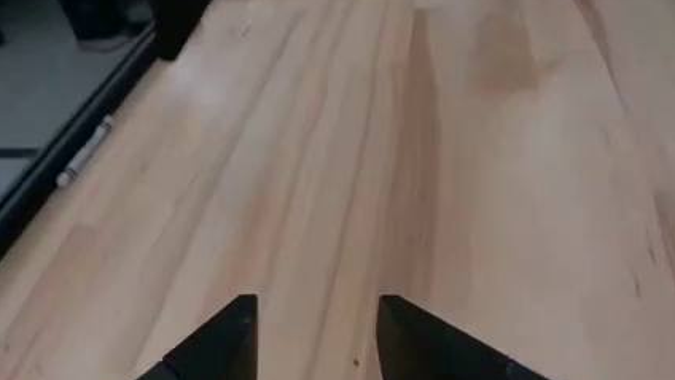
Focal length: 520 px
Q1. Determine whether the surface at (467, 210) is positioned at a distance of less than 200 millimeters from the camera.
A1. No

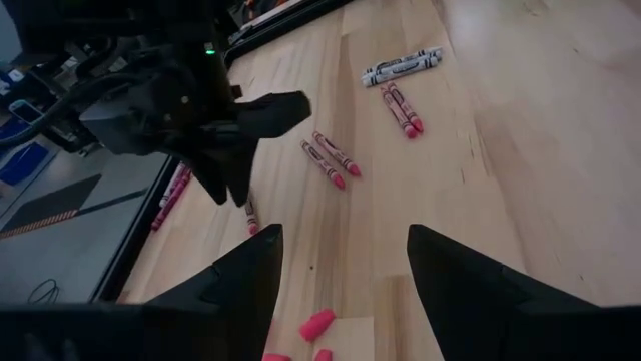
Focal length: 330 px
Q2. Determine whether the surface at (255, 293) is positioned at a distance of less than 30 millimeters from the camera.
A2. No

